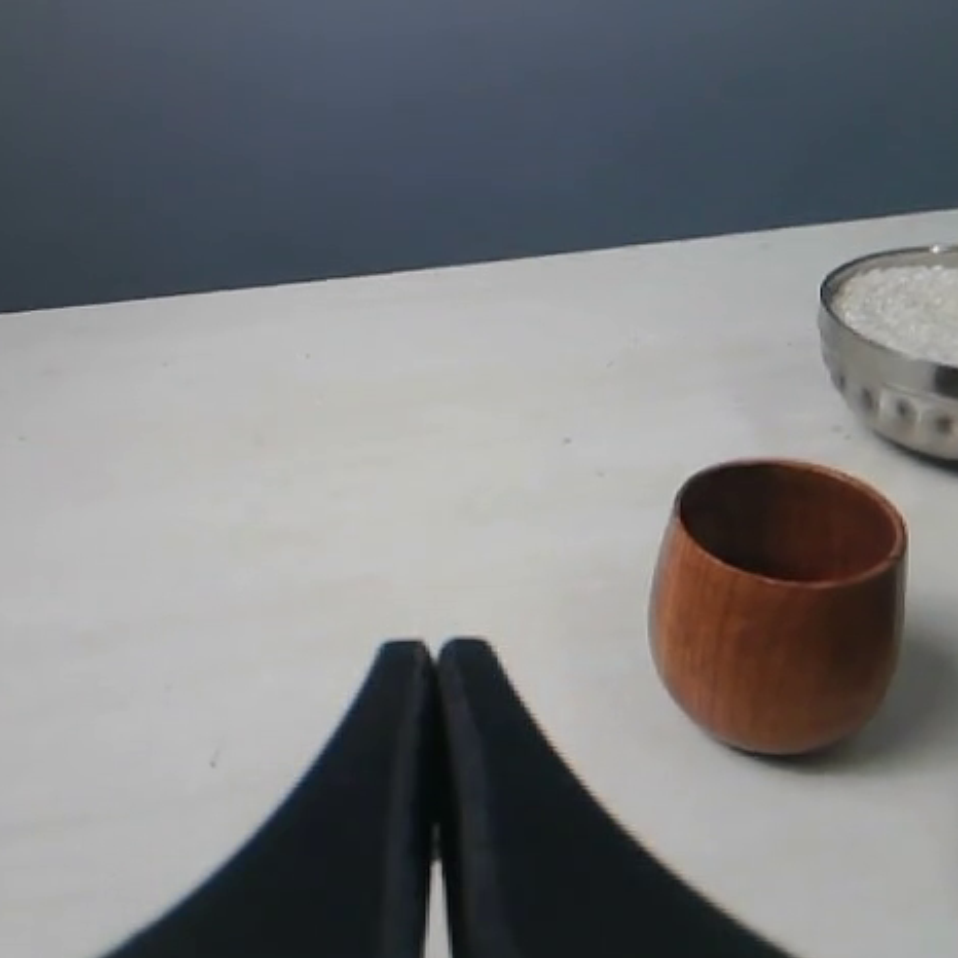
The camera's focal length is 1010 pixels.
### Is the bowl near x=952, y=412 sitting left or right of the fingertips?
right

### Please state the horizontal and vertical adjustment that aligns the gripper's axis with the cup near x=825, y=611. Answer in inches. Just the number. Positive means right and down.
4.3, 2.7

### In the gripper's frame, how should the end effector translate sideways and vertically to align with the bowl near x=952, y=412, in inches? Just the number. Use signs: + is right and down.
8.4, 2.4

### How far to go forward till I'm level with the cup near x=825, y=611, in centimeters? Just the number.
14.8

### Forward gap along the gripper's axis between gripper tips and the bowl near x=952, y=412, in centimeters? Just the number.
29.2

